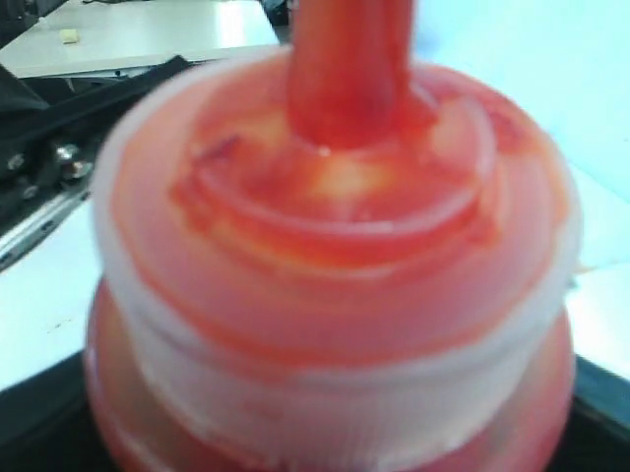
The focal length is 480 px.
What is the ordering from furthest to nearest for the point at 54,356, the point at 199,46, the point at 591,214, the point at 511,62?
the point at 199,46 > the point at 511,62 > the point at 591,214 > the point at 54,356

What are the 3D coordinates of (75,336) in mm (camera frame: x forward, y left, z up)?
(394, 192, -97)

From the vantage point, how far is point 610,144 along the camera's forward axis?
498mm

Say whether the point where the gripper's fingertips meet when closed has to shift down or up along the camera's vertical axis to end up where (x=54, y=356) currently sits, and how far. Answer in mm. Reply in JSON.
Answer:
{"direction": "down", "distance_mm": 74}

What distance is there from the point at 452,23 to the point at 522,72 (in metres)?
0.201

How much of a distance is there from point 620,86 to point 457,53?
0.348m

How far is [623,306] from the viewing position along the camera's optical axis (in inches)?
15.29

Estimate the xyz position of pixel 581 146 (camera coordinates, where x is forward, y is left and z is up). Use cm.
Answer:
(54.4, -29.7, 7.9)

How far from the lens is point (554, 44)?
1.813 feet

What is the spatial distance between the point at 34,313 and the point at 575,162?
0.576m

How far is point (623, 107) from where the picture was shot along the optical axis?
469mm

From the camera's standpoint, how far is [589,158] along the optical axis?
0.536 meters

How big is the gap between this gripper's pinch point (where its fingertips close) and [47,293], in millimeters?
400

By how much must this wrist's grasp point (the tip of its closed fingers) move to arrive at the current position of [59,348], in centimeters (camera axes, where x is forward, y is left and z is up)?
(26.5, 20.2, -7.0)

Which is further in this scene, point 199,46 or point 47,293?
point 199,46

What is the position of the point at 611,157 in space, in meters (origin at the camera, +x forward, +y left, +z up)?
(0.500, -0.304, 0.060)

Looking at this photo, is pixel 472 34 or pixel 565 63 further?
pixel 472 34

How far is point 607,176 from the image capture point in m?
0.514

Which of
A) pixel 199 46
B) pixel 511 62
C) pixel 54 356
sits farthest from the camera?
pixel 199 46

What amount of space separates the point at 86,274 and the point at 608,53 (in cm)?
54.2

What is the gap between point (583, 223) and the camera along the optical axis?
1.565 feet

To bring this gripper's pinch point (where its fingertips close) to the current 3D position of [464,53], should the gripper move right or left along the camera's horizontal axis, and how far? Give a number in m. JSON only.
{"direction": "right", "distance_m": 0.232}

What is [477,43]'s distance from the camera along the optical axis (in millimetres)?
714

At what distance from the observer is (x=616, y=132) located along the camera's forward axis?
0.486 meters

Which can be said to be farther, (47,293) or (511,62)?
(511,62)

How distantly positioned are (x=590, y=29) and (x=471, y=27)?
251mm

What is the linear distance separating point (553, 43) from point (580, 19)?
0.051 meters
